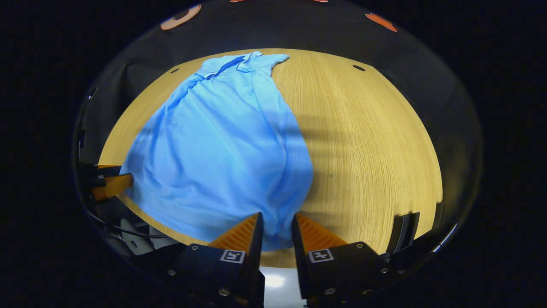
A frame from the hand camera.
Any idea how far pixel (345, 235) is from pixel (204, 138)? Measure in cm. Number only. 22.5
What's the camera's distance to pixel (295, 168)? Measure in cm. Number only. 14.9
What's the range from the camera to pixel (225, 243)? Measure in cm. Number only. 7.8
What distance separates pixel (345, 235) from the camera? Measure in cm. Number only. 11.4
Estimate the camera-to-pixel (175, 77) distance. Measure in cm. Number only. 33.3
